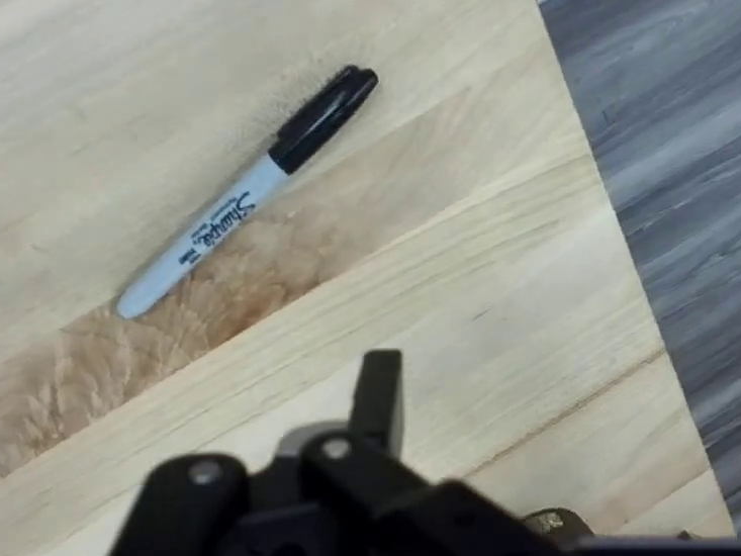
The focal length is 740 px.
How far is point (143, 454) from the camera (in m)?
0.333
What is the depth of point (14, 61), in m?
0.251
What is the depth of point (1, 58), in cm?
24.9
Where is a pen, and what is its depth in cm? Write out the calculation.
Position in the image: (310, 128)
Edge pixels: (121, 316), (368, 70)
Size in the image = sqrt((368 - 121)**2 + (316 - 70)**2) = 349 px
Real size ~ 13.7 cm
Distance = focal length * real size / size in the image = 740 * 13.7 / 349 = 29.0 cm
